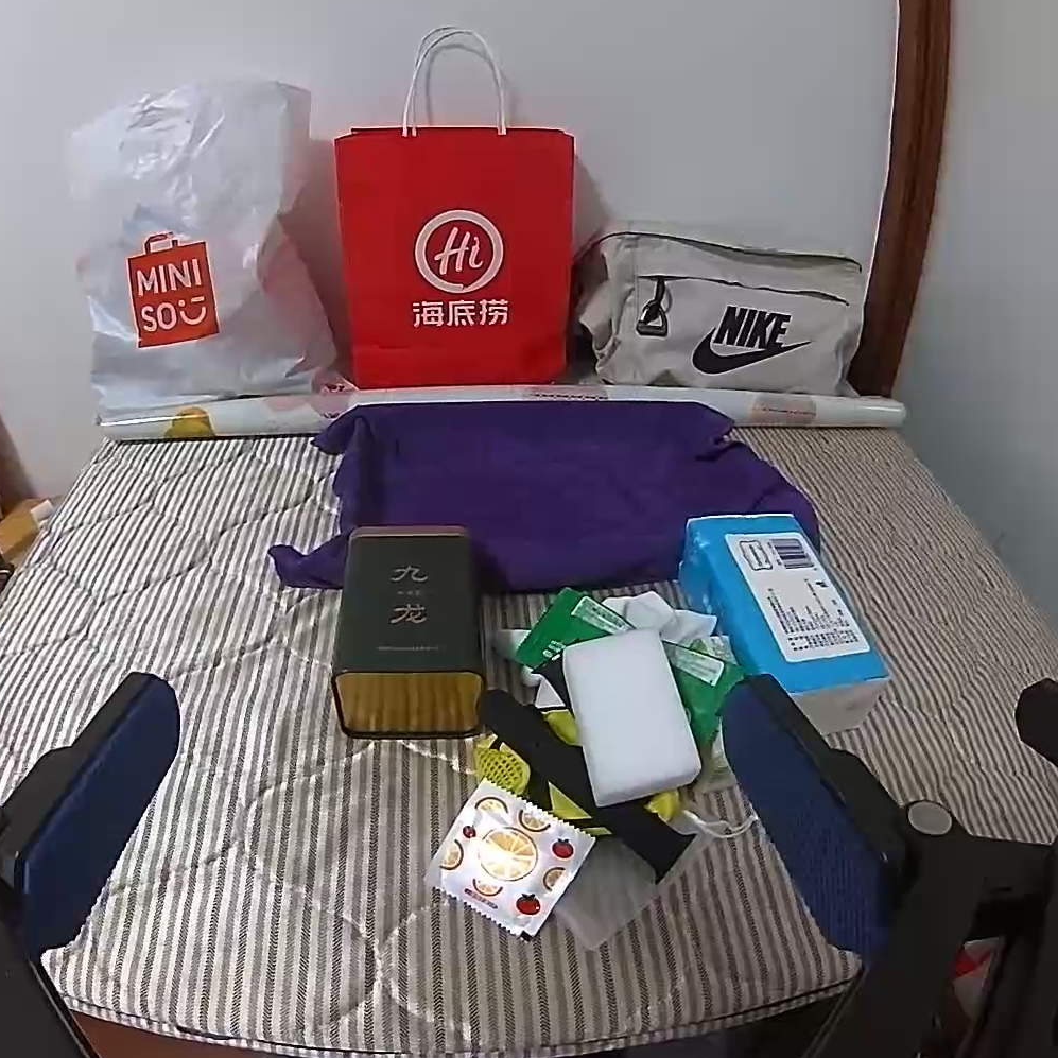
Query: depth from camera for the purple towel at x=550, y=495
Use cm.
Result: The camera is 54.1 centimetres from the purple towel at x=550, y=495.
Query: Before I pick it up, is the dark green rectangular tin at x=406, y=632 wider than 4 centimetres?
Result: yes
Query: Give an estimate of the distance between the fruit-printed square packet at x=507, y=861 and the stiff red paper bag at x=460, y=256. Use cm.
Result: I get 52.5 centimetres.
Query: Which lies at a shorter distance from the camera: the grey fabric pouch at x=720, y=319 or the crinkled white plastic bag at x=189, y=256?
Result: The crinkled white plastic bag is nearer the lens.
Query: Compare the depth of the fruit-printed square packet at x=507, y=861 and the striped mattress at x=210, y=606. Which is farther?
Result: The striped mattress.
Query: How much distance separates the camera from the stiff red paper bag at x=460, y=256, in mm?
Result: That's 606 millimetres.
